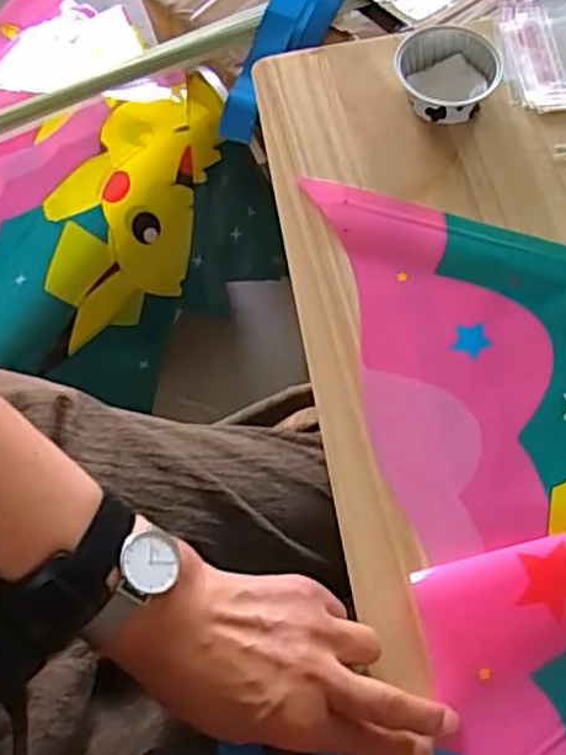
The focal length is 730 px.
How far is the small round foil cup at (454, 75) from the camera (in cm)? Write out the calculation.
Opposite edges: (395, 72), (502, 72)
Real span ≈ 8.6 cm
Span in the image = 502 - 395 = 107 px
Distance = focal length · real span / span in the image = 730 · 8.6 / 107 = 58.7 cm
